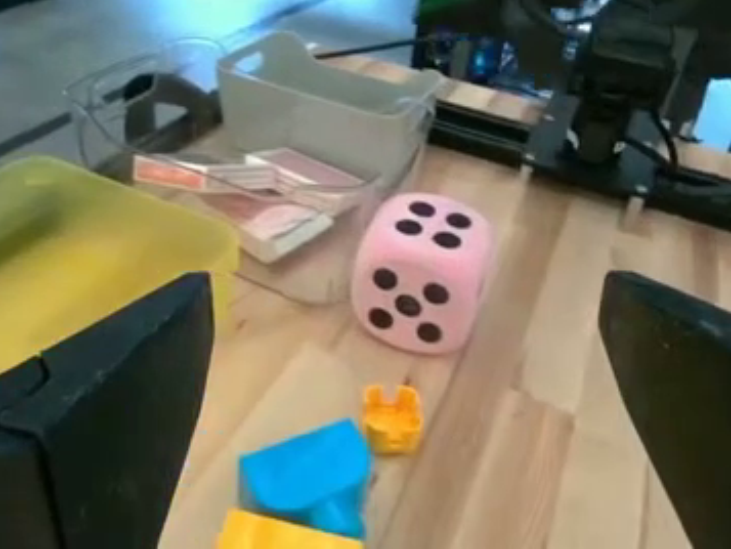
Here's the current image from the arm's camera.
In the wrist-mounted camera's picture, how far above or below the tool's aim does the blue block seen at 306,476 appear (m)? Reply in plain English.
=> Just 0.187 m down.
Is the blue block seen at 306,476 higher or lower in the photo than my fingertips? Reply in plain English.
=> The blue block seen at 306,476 is lower in the photo.
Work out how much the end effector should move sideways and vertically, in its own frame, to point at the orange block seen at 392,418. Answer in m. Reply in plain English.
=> Go 0.008 m right and 0.199 m down.
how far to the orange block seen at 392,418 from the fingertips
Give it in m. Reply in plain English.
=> 0.292 m.
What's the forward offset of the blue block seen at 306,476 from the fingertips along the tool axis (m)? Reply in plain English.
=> 0.158 m forward.
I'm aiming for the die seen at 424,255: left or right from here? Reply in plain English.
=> Right for the die seen at 424,255.
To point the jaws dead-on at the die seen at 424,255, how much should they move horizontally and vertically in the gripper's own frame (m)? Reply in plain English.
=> Go 0.029 m right and 0.122 m down.
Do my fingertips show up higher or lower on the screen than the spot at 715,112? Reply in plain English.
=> The fingertips are lower in the frame.
